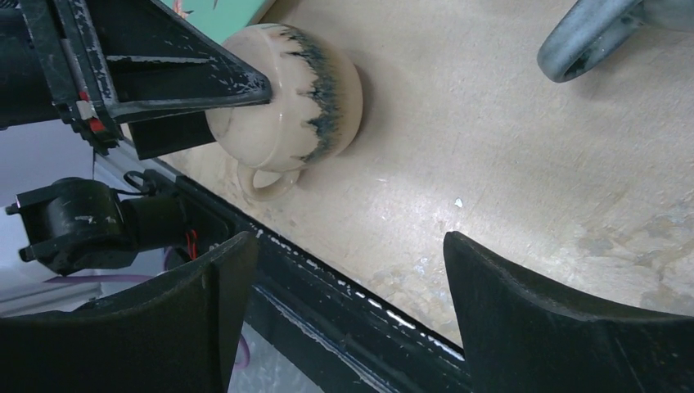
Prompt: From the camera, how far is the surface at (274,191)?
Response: about 33 cm

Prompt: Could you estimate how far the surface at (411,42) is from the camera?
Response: about 25 cm

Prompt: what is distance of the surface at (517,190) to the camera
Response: about 22 cm

